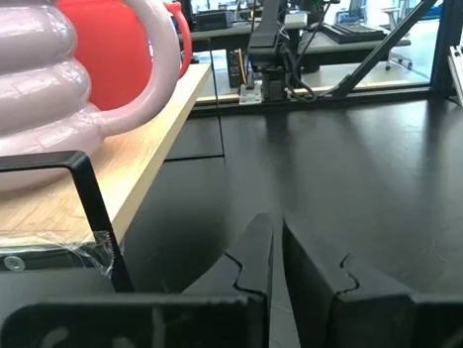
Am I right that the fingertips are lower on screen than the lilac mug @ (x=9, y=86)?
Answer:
Yes.
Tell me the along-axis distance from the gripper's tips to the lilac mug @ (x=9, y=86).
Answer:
1.8 in along the approach axis.
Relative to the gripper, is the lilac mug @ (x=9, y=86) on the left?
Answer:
yes
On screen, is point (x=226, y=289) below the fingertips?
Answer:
Yes.
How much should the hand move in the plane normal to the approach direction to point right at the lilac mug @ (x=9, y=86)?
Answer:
The gripper should go 4.5 in to the left and 1.7 in up.
